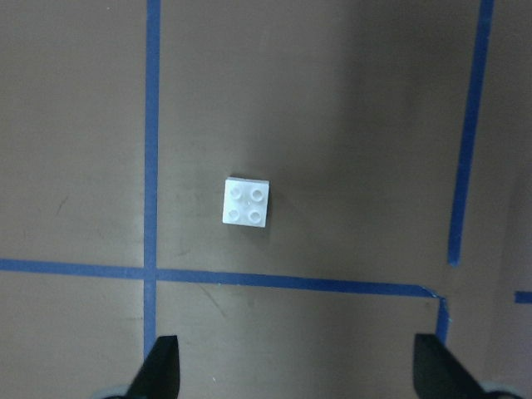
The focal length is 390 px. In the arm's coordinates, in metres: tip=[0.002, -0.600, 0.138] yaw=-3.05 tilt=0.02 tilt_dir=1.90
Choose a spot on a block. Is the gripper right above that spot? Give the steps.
Block: pixel (247, 202)
Where the gripper would land: (284, 248)
Error right in the image: about -0.027 m
Error up in the image: about 0.040 m
Image right, in the arm's axes = (cos(yaw), sin(yaw)) = (cos(-3.05), sin(-3.05)) = (-0.996, -0.091)
Image up, in the arm's axes = (-sin(yaw), cos(yaw)) = (0.091, -0.996)
Move = error right * image right + error up * image up = -0.027 * (-0.996, -0.091) + 0.040 * (0.091, -0.996) = (0.031, -0.037) m
Target = tip + move = (0.002, -0.600) + (0.031, -0.037) = (0.033, -0.637) m
Length of the move = sqrt(0.031^2 + (-0.037)^2) = 0.048 m
Lined up (within 0.02 m)? 0.048 >= 0.02, so no
